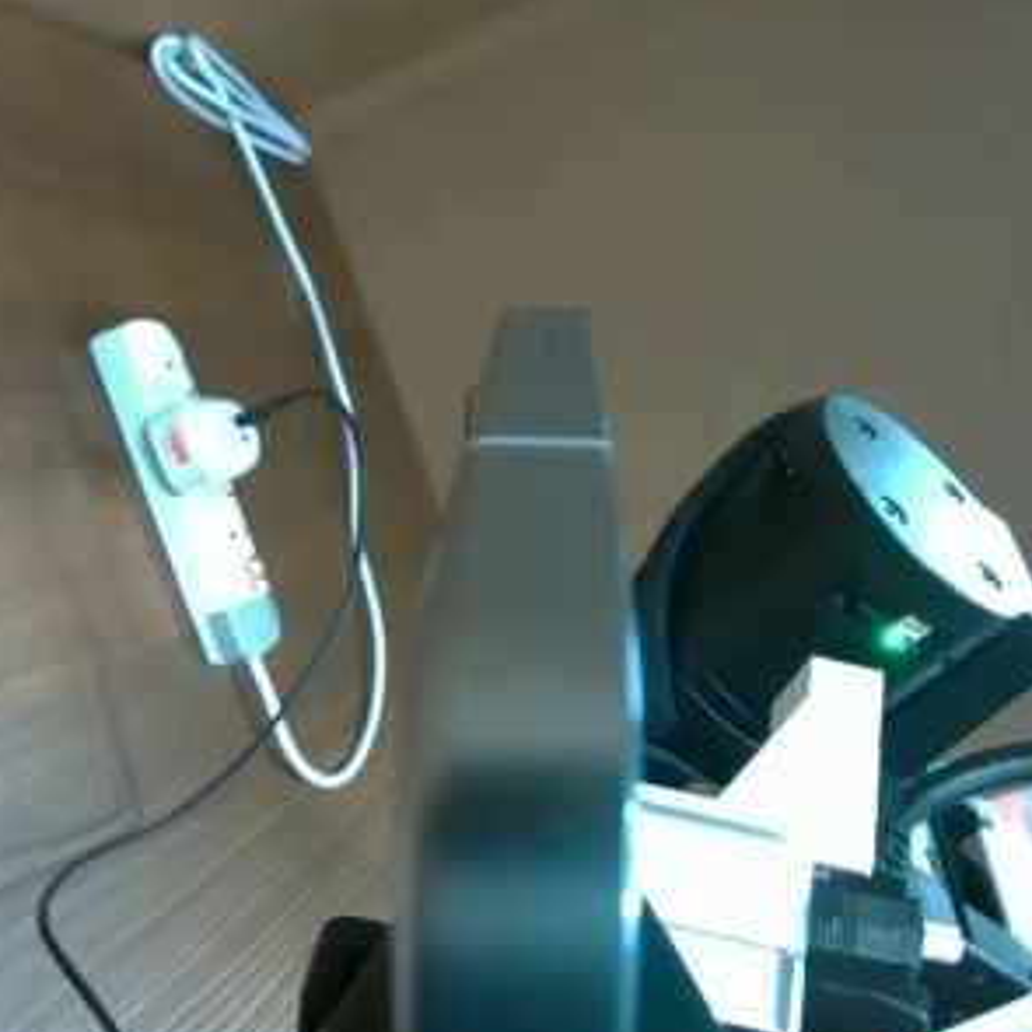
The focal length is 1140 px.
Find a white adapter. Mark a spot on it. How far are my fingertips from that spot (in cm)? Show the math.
Where the fingertips would meet: pixel (526, 942), depth ≈ 9.5 cm
White adapter: pixel (190, 446), depth ≈ 61.5 cm
Forward = object depth - fingertip depth = 61.5 - 9.5 = 52.0 cm
Right of the fingertips ≈ -18.7 cm
Down from the fingertips ≈ -8.5 cm
Straight-line distance = √(forward² + right² + down²) = √(52.0² + (-18.7)² + (-8.5)²) = 55.9 cm
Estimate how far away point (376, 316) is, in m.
1.017
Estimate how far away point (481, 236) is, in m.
0.978
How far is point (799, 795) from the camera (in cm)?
14.2
